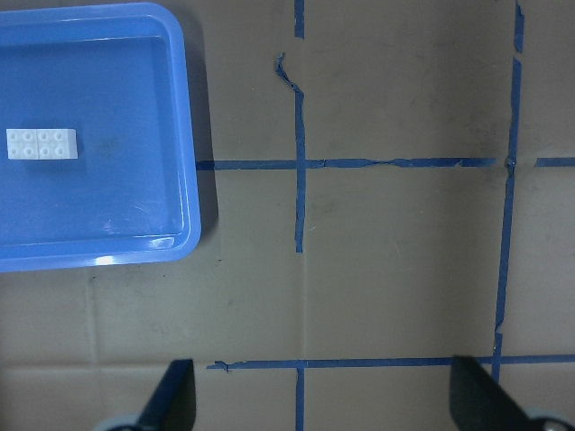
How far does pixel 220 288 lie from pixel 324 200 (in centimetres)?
15.8

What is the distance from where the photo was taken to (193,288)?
0.489m

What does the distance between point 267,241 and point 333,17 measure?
253 millimetres

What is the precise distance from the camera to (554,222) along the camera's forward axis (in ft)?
1.575

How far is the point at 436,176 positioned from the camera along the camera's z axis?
0.472 metres

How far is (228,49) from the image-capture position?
0.450 m

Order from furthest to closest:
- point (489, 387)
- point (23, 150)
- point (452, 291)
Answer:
point (452, 291), point (23, 150), point (489, 387)

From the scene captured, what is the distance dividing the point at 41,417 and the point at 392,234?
479mm

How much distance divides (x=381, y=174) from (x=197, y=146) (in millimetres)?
207

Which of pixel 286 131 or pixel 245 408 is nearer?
pixel 286 131

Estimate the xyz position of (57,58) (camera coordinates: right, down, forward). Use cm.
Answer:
(-24.7, -16.9, 45.0)

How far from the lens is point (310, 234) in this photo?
481 millimetres

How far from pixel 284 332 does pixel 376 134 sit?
9.92 inches

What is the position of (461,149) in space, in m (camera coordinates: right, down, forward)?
(0.194, -0.074, 0.467)

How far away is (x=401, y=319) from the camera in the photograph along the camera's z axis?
496 millimetres

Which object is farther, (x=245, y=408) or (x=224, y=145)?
(x=245, y=408)

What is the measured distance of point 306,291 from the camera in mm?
491

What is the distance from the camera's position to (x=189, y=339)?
1.636 ft

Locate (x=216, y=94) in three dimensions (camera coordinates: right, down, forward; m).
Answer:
(-0.078, -0.132, 0.457)

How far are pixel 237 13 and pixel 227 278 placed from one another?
0.291 metres

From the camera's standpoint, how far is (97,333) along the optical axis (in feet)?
1.631

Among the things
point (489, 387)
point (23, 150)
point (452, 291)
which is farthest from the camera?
point (452, 291)

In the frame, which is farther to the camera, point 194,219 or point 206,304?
point 206,304
